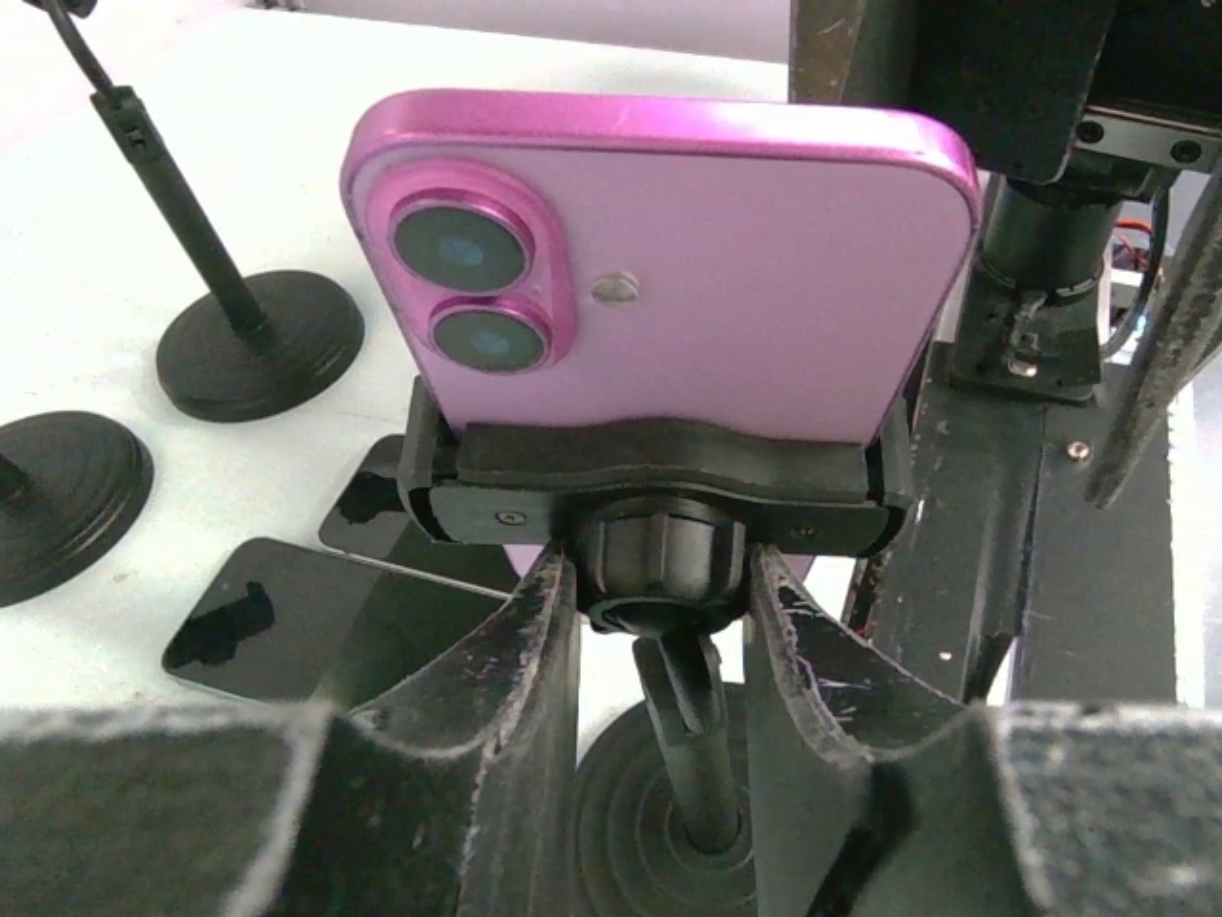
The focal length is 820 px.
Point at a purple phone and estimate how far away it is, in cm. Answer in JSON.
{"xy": [650, 256], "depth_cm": 9.3}
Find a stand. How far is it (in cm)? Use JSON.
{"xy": [21, 511], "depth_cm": 38.9}
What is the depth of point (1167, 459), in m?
0.39
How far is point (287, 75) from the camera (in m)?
0.70
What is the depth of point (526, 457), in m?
0.12
